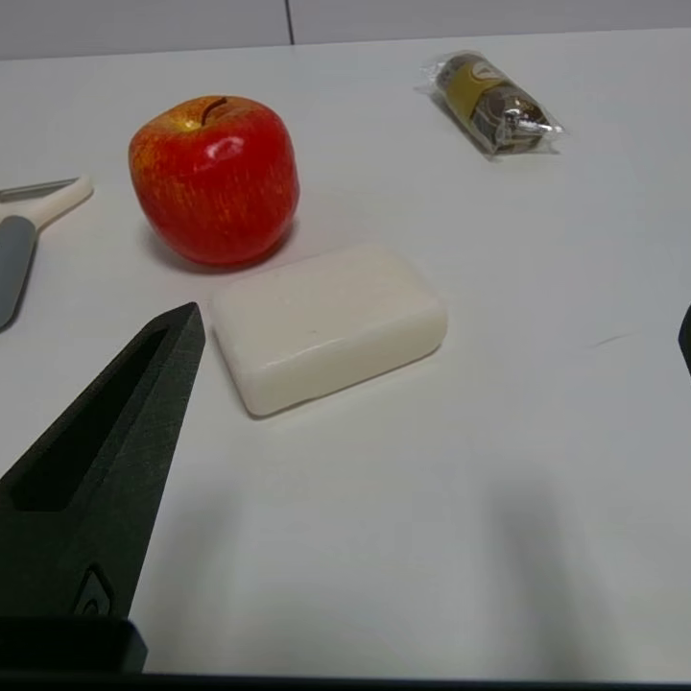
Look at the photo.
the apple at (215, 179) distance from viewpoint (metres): 0.287
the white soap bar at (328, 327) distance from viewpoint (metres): 0.258
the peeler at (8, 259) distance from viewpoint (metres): 0.327
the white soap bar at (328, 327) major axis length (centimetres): 9.3
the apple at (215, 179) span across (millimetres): 77
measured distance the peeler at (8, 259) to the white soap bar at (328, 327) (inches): 7.6
